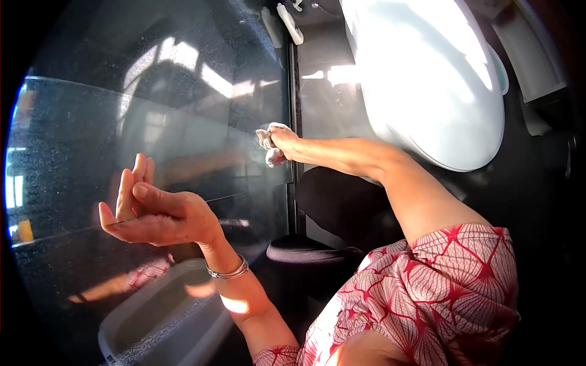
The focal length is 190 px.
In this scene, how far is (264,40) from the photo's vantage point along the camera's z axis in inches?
16.42

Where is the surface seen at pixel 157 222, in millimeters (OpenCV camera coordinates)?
(-124, 36, 135)

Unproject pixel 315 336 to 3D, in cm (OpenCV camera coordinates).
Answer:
(3.0, 21.0, 19.0)

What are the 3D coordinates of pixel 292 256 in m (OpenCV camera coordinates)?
(-0.004, 0.184, 0.441)

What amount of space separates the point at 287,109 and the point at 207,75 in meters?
0.347

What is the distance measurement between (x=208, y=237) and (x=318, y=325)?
19.5 centimetres

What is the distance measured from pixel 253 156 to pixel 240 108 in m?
0.231

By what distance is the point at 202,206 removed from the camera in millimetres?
178

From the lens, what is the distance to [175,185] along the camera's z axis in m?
0.880

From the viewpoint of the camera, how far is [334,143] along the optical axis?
0.326 metres

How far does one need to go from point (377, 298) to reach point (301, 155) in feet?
0.966

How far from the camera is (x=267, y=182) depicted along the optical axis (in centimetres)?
77.6

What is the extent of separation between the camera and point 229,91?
0.728 m

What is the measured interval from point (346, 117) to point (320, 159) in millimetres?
379

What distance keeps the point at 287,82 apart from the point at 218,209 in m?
0.669

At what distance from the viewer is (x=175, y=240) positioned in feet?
0.486

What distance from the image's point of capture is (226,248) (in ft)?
0.748

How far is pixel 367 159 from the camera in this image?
0.278 metres
